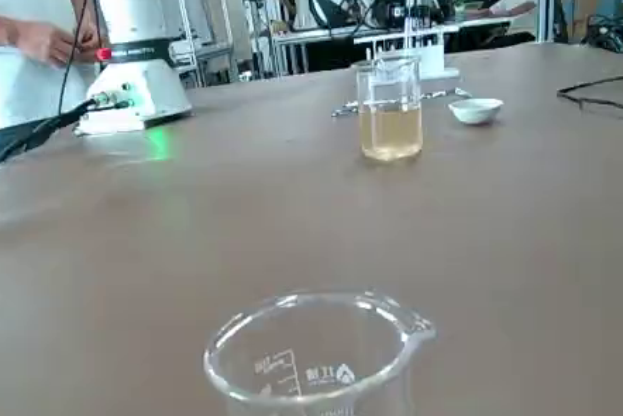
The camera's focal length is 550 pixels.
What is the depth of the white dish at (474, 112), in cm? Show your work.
Real span ≈ 5.6 cm
Edges: (453, 112), (498, 112)
Span in pixels = 498 − 453 = 45 px
Depth = focal length × real span ÷ span in pixels = 550 × 5.6 ÷ 45 = 68.4 cm
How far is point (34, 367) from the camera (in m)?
0.296
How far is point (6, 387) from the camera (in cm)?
28.2
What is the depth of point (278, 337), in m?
0.181
